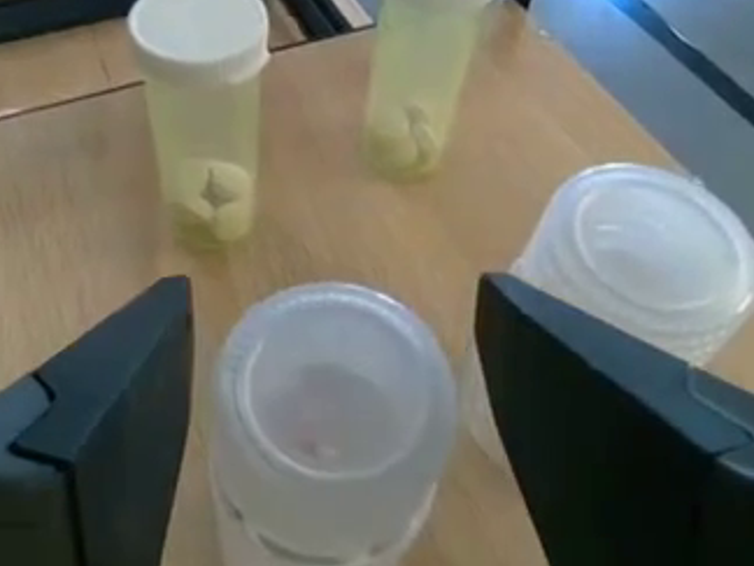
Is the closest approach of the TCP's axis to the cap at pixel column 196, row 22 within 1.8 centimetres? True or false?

False.

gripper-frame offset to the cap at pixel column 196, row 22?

2.6 centimetres left; 3.2 centimetres up; 5.1 centimetres forward.

